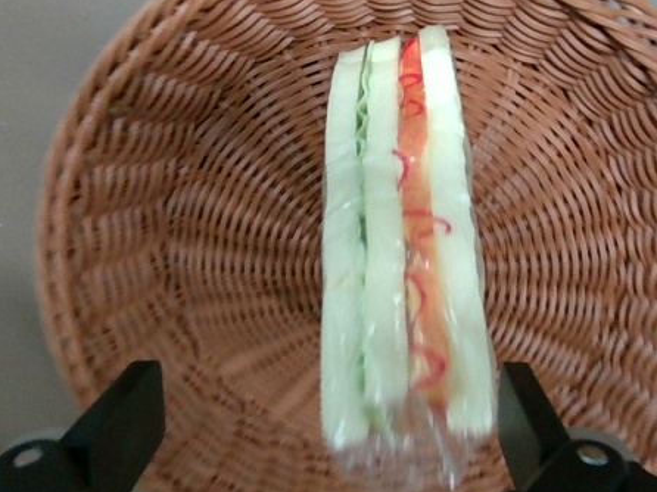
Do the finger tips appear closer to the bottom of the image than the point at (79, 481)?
no

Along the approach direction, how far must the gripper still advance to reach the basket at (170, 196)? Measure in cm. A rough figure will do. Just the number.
11

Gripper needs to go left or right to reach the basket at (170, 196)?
left

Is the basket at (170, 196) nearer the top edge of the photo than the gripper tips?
yes

